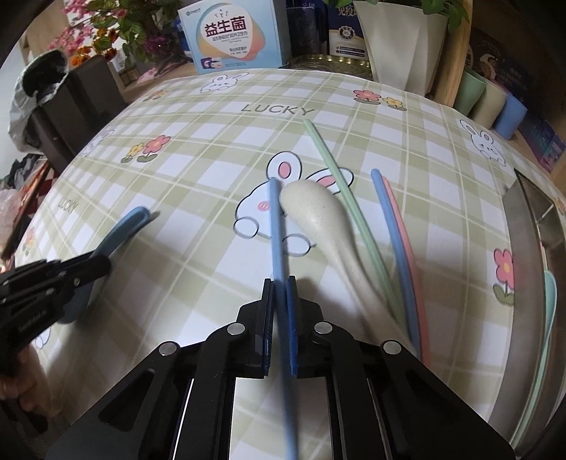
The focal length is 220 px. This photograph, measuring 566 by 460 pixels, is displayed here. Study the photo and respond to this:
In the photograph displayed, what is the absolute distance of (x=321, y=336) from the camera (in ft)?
0.24

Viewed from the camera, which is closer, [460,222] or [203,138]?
[460,222]

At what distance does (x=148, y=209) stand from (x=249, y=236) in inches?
4.23

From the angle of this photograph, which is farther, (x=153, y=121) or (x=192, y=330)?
(x=153, y=121)

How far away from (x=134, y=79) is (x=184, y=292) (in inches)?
49.86

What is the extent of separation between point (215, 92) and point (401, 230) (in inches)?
13.63

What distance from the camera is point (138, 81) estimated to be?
655 mm

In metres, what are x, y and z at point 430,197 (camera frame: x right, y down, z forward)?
(0.128, -0.031, 0.151)

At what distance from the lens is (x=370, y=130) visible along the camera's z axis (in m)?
0.20

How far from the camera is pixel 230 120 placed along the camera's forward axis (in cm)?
23.6

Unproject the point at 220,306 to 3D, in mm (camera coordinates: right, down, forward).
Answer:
(-36, 44, 127)

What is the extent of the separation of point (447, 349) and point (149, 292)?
20.7cm

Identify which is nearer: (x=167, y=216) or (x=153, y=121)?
(x=167, y=216)

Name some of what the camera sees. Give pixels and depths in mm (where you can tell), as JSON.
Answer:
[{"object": "pink chopstick", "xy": [406, 241], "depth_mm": 133}, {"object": "blue chopstick", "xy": [275, 226], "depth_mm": 149}, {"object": "green utensil", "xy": [550, 300]}]

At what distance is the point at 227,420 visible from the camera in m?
0.04

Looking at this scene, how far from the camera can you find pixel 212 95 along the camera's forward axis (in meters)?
0.29

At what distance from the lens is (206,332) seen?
11.9cm

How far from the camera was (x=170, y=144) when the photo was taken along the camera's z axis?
0.751 ft
